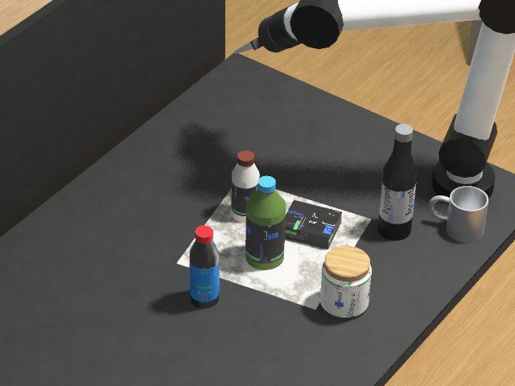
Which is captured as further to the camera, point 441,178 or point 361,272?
point 441,178

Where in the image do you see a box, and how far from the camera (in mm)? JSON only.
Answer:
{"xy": [311, 223], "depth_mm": 2919}

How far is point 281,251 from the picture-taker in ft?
9.375

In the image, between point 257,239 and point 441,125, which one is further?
point 441,125

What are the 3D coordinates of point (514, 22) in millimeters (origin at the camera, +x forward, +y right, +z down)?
(2731, 429, -284)

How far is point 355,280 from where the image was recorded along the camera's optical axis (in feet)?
8.933

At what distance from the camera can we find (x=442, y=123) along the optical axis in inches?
176.94

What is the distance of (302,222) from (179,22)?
0.531 metres

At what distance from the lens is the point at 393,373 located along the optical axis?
271.5 centimetres

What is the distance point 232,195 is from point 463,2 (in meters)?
0.545

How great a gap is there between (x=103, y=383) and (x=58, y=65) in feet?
1.990

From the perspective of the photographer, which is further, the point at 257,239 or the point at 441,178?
the point at 441,178

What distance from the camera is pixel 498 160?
14.360ft

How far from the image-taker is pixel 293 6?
2.829 m

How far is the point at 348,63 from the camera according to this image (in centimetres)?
470.0

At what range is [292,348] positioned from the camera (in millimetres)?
2724

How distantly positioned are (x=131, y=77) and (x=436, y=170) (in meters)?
0.609

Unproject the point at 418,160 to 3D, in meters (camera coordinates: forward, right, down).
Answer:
(3.106, 0.306, -0.062)

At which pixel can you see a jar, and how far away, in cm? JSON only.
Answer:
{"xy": [345, 281], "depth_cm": 272.5}
